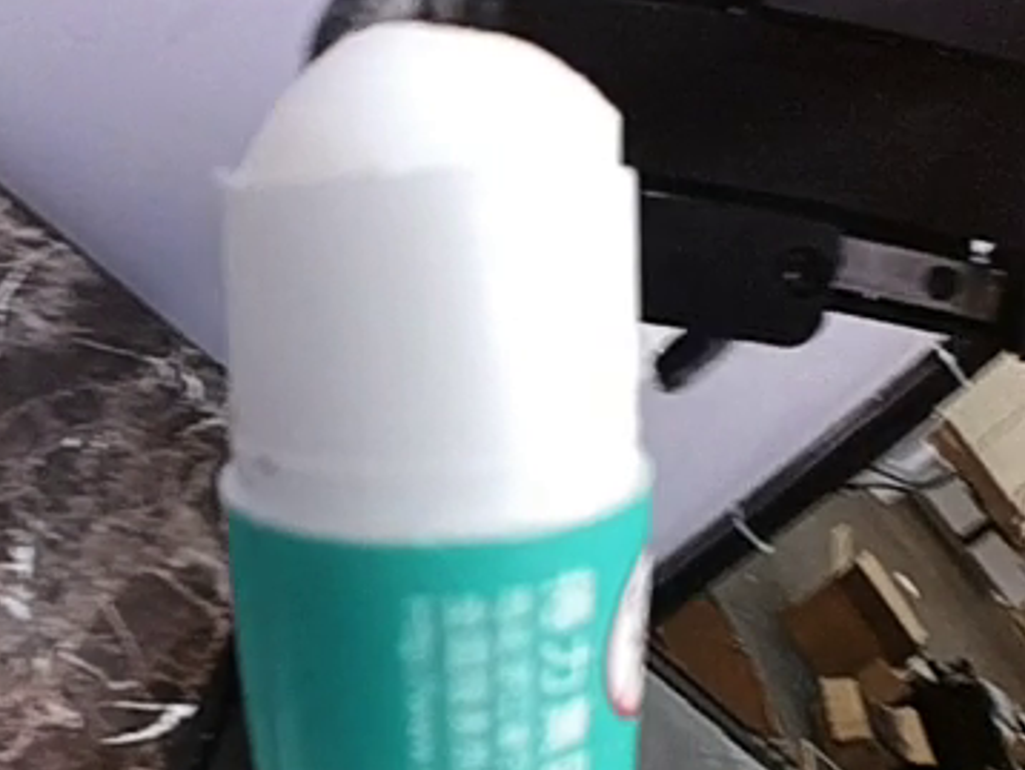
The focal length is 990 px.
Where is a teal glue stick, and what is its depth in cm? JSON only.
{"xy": [436, 482], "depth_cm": 4.3}
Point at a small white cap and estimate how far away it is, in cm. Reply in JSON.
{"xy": [430, 216], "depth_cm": 4.1}
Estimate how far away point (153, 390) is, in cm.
59.9
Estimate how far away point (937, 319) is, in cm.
14.0
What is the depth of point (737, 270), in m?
0.137
